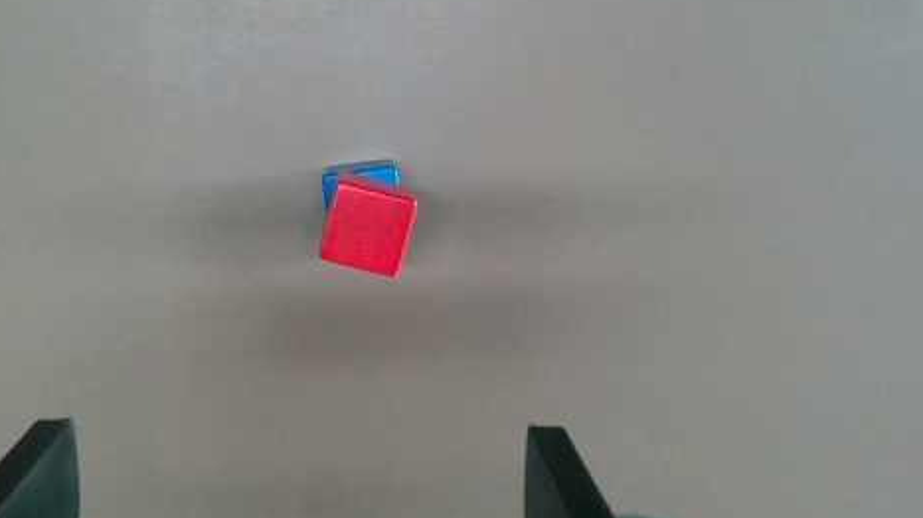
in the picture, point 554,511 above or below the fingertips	below
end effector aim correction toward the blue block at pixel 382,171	2.9 cm to the right, then 1.6 cm up
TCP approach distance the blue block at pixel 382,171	33.9 cm
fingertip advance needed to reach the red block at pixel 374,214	29.2 cm
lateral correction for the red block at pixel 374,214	2.3 cm to the right
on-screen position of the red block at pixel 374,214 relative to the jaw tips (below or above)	above
